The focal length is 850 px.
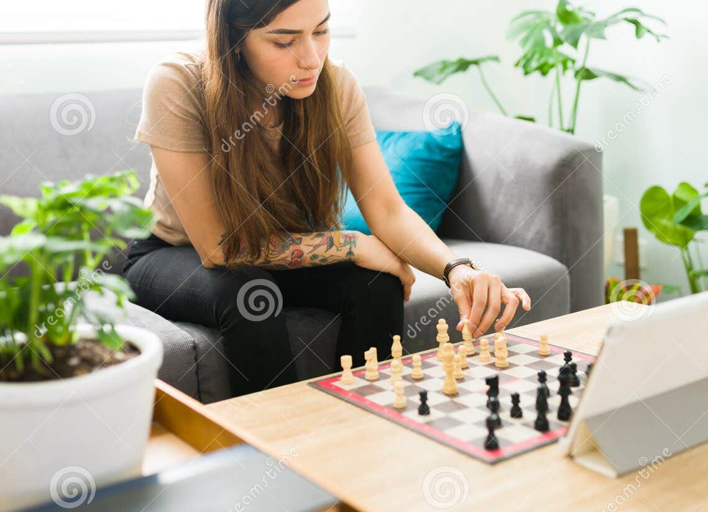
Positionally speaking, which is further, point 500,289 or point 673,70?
point 673,70

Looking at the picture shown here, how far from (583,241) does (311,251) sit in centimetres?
86

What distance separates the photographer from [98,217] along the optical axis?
0.74 meters

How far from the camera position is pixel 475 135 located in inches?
94.4

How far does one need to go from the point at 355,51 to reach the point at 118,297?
2.31 metres

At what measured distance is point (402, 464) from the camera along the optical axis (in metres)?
0.97

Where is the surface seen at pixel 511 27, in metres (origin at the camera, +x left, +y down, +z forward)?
(-0.60, -0.87, 3.21)

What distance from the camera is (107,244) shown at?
0.72m

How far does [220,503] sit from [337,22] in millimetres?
2297

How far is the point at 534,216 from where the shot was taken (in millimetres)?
2223

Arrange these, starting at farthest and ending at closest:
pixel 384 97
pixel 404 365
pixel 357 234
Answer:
pixel 384 97
pixel 357 234
pixel 404 365

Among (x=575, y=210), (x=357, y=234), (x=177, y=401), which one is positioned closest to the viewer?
(x=177, y=401)

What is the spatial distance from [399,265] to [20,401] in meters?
1.10

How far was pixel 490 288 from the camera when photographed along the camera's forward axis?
4.88ft

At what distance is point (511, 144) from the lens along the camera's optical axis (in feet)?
7.53

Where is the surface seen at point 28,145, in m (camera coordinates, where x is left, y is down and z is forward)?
(0.81, -0.27, 2.10)

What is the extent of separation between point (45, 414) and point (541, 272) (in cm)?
155

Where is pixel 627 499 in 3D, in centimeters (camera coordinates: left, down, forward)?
(-28, 25, 87)

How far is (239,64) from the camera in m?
1.73

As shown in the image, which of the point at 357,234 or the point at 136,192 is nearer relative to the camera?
the point at 357,234

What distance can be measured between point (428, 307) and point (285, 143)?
1.58ft

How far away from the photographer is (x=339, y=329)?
1.75 meters

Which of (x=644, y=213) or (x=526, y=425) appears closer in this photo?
(x=526, y=425)
